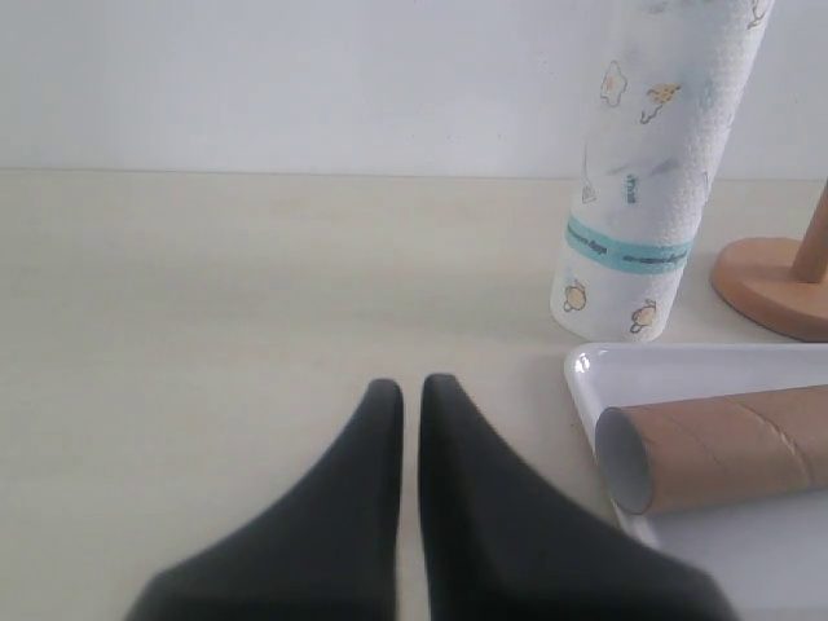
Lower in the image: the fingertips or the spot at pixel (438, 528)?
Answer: the spot at pixel (438, 528)
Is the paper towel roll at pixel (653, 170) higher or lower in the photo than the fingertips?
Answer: higher
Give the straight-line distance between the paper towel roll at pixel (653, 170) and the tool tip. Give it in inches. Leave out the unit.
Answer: 12.0
